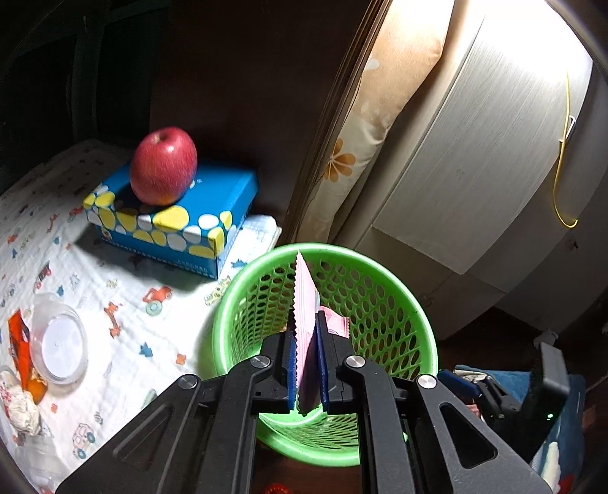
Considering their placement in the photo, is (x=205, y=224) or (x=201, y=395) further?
(x=205, y=224)

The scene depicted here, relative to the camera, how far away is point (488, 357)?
1.011 metres

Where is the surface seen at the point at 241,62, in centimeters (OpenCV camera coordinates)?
(-8.2, -25.9, 22.0)

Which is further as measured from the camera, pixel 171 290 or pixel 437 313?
pixel 437 313

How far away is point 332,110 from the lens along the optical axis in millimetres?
263

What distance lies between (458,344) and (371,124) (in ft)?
3.865

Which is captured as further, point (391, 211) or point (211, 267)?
point (391, 211)

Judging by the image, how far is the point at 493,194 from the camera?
437mm

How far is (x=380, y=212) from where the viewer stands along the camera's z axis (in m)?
0.593

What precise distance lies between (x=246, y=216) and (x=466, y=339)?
4.433 feet

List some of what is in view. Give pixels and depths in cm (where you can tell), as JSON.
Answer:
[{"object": "clear lid", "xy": [61, 346]}, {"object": "printed sheet", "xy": [125, 342], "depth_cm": 19.9}, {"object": "blue box", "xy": [179, 224], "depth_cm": 22.4}]

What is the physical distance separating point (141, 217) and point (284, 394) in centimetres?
24.9

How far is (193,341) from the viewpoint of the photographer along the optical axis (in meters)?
0.228

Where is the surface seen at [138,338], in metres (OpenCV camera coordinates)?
(-0.189, 0.092, 0.208)

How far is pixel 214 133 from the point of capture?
0.301 meters

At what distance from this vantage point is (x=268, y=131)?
0.947 feet

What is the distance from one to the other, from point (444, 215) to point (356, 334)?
398 millimetres

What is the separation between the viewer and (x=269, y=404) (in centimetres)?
6.4
